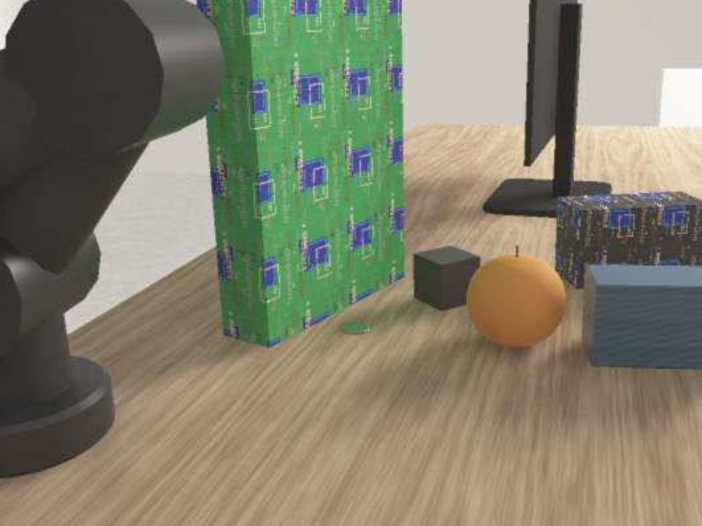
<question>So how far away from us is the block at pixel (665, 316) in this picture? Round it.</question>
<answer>0.59 meters.</answer>
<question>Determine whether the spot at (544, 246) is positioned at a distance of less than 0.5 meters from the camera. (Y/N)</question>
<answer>N.</answer>
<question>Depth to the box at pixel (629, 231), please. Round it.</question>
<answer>0.77 meters.</answer>
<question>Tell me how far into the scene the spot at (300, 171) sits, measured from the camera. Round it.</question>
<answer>0.66 meters.</answer>
